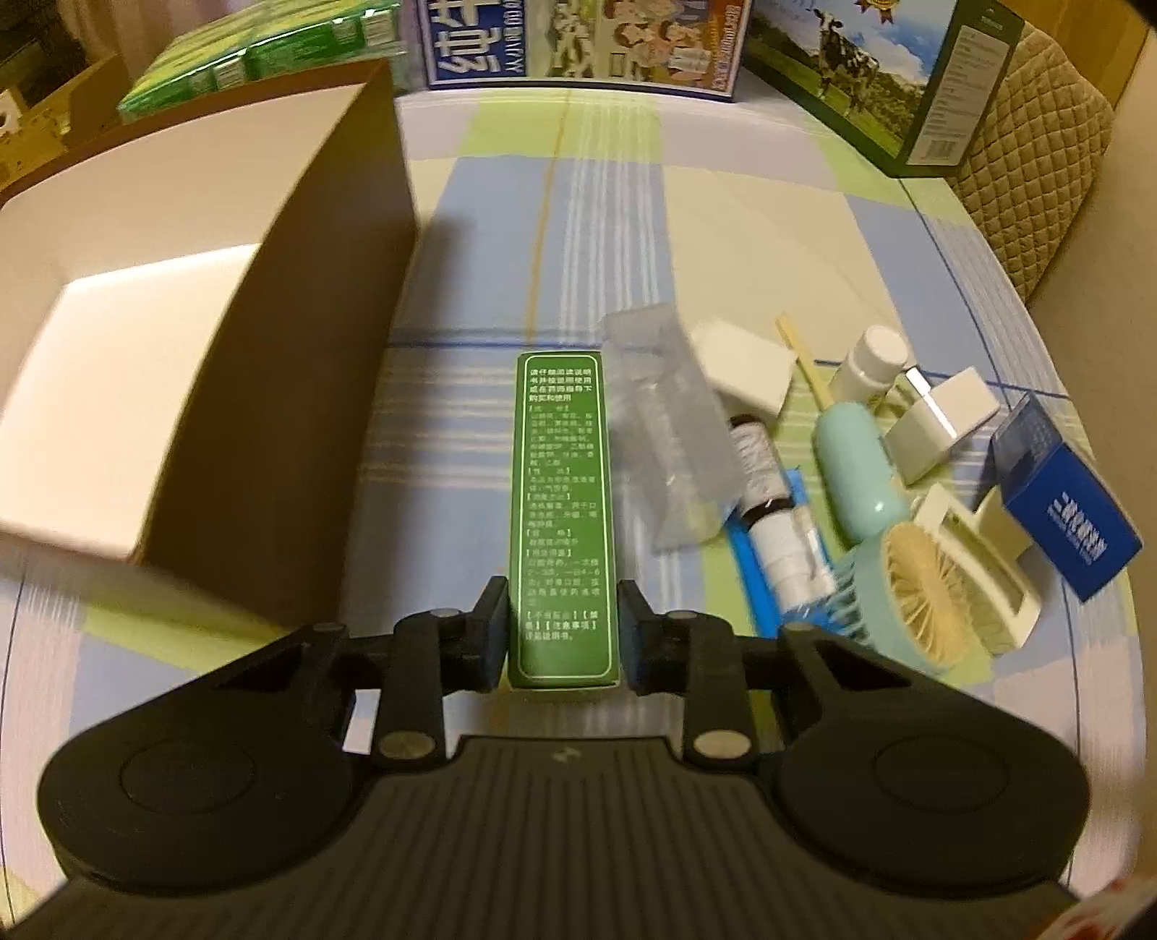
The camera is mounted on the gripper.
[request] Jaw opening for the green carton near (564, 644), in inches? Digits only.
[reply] 1.1
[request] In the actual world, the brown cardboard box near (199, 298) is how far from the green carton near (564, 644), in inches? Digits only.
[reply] 12.3
